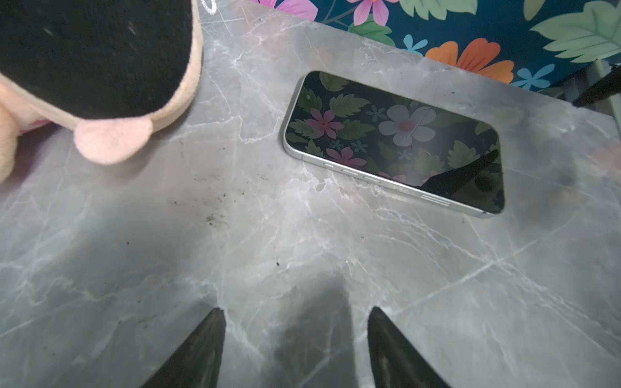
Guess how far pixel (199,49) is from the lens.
That's 113 millimetres.
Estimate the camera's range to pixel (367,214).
Somewhere near 134 millimetres.
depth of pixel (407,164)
Estimated at 140 millimetres.
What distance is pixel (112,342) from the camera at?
Around 101 millimetres.
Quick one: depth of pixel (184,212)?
Pixel (184,212) sits about 127 millimetres away.
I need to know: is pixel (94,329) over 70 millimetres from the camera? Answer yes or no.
Yes
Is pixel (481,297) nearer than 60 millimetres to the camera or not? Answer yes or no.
No
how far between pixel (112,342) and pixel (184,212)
I get 64 millimetres.
